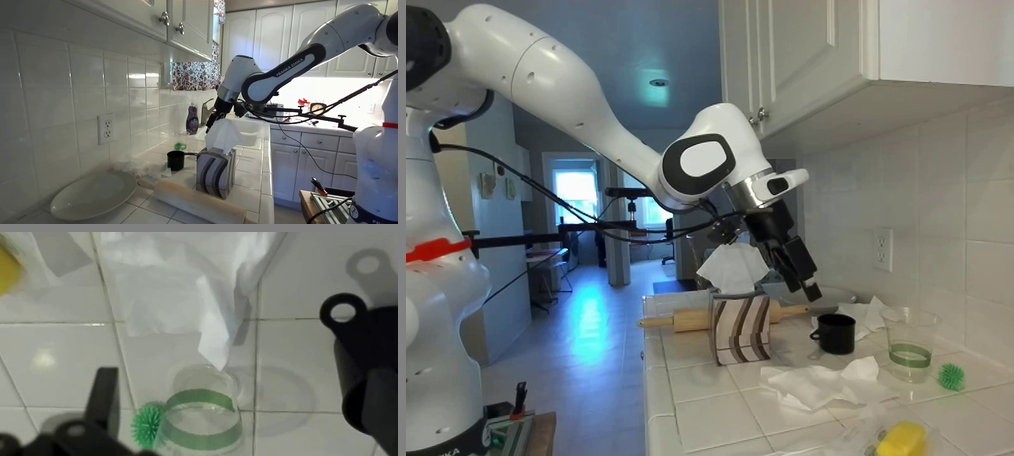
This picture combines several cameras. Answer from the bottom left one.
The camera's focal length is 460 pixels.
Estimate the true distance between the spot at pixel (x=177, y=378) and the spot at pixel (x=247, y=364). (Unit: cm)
6.3 centimetres
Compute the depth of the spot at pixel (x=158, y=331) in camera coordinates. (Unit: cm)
36.3 centimetres
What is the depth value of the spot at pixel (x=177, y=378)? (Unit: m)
0.401 metres
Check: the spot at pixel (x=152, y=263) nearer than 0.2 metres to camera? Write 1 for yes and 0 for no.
0
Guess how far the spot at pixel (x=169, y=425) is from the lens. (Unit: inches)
14.8 inches
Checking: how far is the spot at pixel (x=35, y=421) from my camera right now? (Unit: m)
0.463 metres
